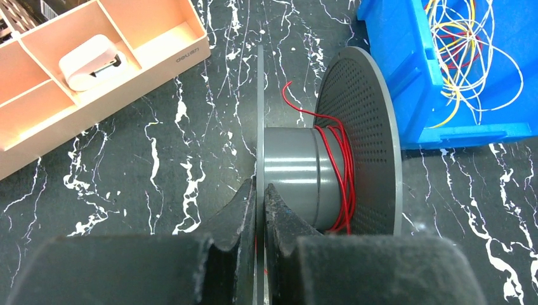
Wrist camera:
<question>If the grey perforated spool at pixel (353, 100) were pushed directly away from the centre of the photo, which way would it move in the image, left or right?</question>
<answer>right</answer>
<question>In a horizontally flipped print of this photo, which half, right or left, should you tell a friend to check for the grey perforated spool at pixel (353, 100)?</question>
<answer>left</answer>
